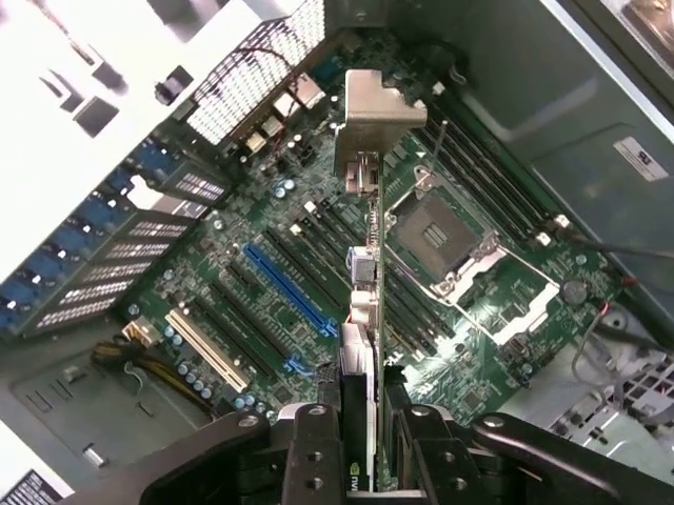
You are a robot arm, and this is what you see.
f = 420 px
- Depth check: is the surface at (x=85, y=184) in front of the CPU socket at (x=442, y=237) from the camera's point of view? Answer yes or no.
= yes
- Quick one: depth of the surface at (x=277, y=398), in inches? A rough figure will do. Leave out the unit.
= 14
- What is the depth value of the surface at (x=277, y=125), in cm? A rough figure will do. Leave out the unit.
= 32
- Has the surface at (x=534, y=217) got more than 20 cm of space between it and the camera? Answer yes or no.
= yes
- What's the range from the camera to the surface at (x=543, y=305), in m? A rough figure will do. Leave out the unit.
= 0.29
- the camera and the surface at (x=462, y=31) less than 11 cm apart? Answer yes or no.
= no
